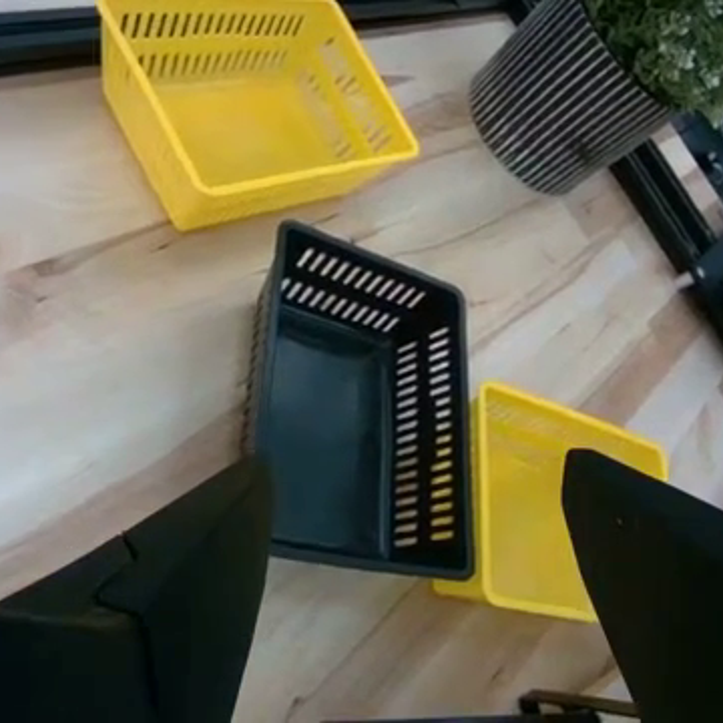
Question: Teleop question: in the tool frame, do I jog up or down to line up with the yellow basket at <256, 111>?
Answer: Up.

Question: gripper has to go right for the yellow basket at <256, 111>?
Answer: No

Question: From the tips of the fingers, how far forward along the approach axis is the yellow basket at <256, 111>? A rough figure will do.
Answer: About 33cm.

